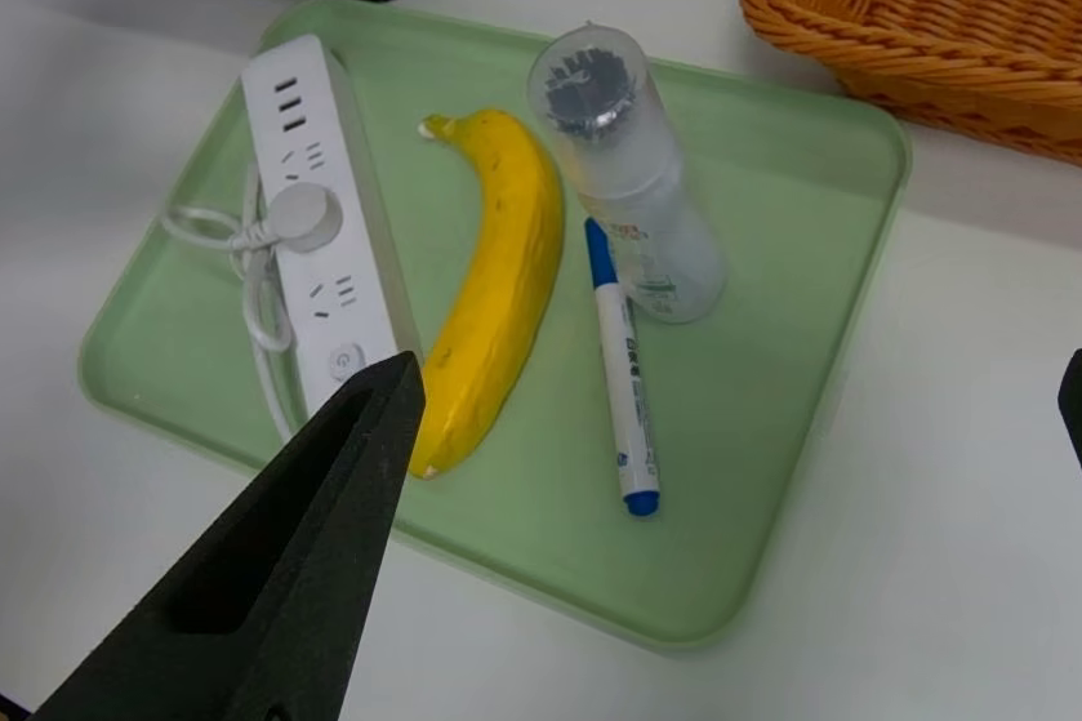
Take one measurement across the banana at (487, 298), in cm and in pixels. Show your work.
Physical size ≈ 16.2 cm
Opposite edges: (484, 437), (493, 110)
Apparent size = √((493 - 484)² + (437 - 110)²) = 327 px
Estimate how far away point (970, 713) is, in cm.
31.7
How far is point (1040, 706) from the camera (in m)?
0.31
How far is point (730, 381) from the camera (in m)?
0.38
